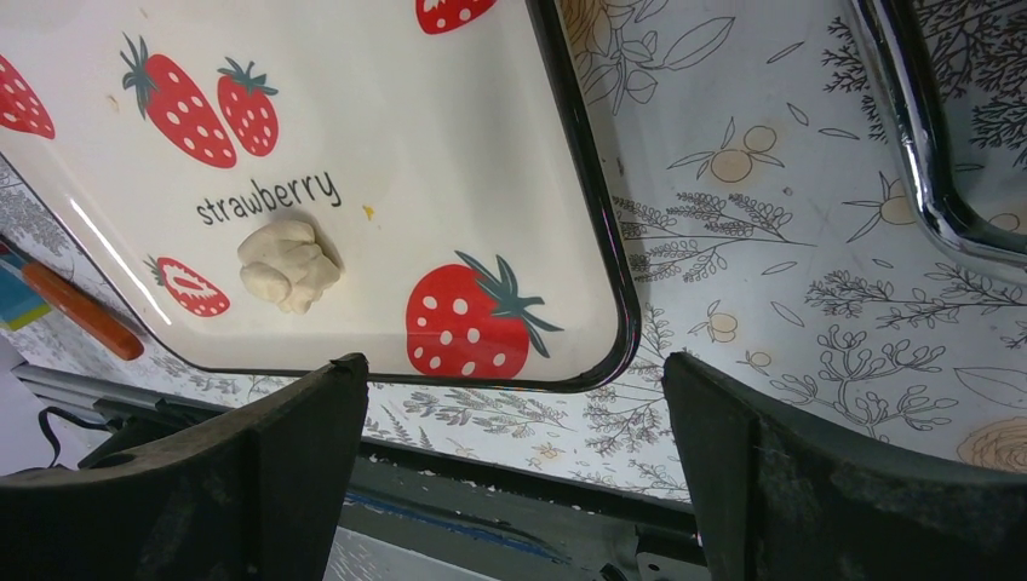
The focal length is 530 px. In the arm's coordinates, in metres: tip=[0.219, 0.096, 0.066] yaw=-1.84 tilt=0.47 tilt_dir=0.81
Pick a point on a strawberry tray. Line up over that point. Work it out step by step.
Strawberry tray: at (372, 120)
Spot straight below the gripper: (585, 251)
Error right in the picture ≈ -0.087 m
Error up in the picture ≈ 0.037 m
Picture right, in the arm's axes = (cos(yaw), sin(yaw)) = (cos(-1.84), sin(-1.84)) = (-0.266, -0.964)
Picture up, in the arm's axes = (-sin(yaw), cos(yaw)) = (0.964, -0.266)
Move = error right · picture right + error up · picture up = -0.087 · (-0.266, -0.964) + 0.037 · (0.964, -0.266) = (0.059, 0.074) m
Goal = tip + move = (0.219, 0.096) + (0.059, 0.074) = (0.278, 0.170) m
Length of the move = √(0.059² + 0.074²) = 0.095 m
Already lined up (within 0.02 m)? 0.095 ≥ 0.02, so no
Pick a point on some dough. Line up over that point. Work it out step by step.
Dough: at (287, 272)
Spot straight below the gripper: (585, 251)
Error right in the picture ≈ -0.131 m
Error up in the picture ≈ -0.030 m
Picture right, in the arm's axes = (cos(yaw), sin(yaw)) = (cos(-1.84), sin(-1.84)) = (-0.266, -0.964)
Picture up, in the arm's axes = (-sin(yaw), cos(yaw)) = (0.964, -0.266)
Move = error right · picture right + error up · picture up = -0.131 · (-0.266, -0.964) + (-0.030) · (0.964, -0.266) = (0.006, 0.134) m
Goal = tip + move = (0.219, 0.096) + (0.006, 0.134) = (0.225, 0.230) m
Length of the move = √(0.006² + 0.134²) = 0.134 m
Already lined up (within 0.02 m)? 0.134 ≥ 0.02, so no
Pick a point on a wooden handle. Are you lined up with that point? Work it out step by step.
Wooden handle: at (58, 293)
Spot straight below the gripper: (585, 251)
Error right in the picture ≈ -0.422 m
Error up in the picture ≈ -0.140 m
Picture right, in the arm's axes = (cos(yaw), sin(yaw)) = (cos(-1.84), sin(-1.84)) = (-0.266, -0.964)
Picture up, in the arm's axes = (-sin(yaw), cos(yaw)) = (0.964, -0.266)
Move = error right · picture right + error up · picture up = -0.422 · (-0.266, -0.964) + (-0.140) · (0.964, -0.266) = (-0.023, 0.444) m
Goal = tip + move = (0.219, 0.096) + (-0.023, 0.444) = (0.196, 0.540) m
Length of the move = √((-0.023)² + 0.444²) = 0.445 m
Lined up (within 0.02 m)? 0.445 ≥ 0.02, so no
